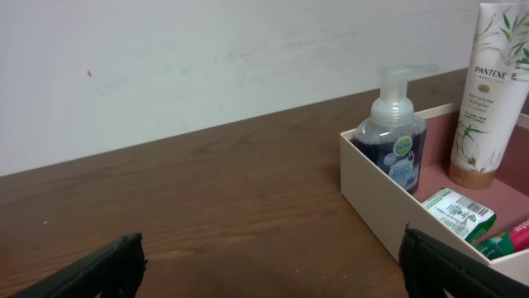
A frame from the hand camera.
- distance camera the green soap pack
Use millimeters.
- ~261 mm
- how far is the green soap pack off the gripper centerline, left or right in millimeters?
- right: 200 mm
